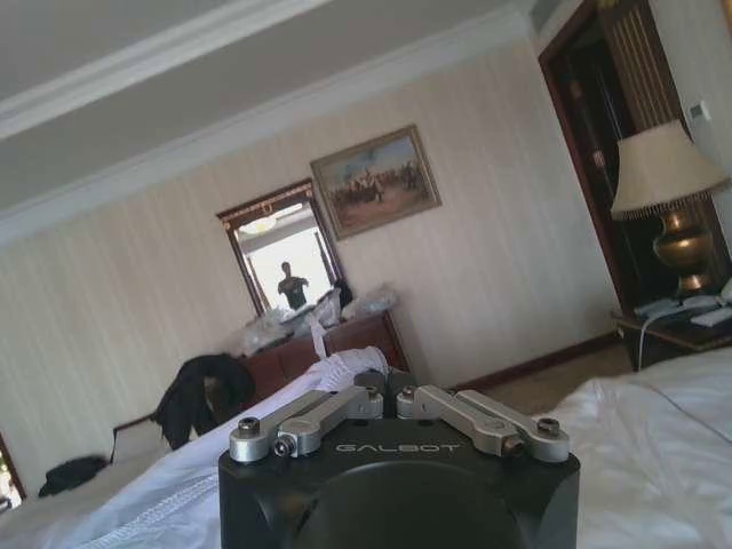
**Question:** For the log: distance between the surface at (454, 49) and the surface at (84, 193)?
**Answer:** 9.8 ft.

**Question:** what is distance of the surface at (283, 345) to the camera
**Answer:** 9.6 ft.

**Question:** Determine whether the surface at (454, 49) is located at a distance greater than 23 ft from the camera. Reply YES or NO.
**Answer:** NO.

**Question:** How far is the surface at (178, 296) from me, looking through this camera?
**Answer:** 11.3 ft.

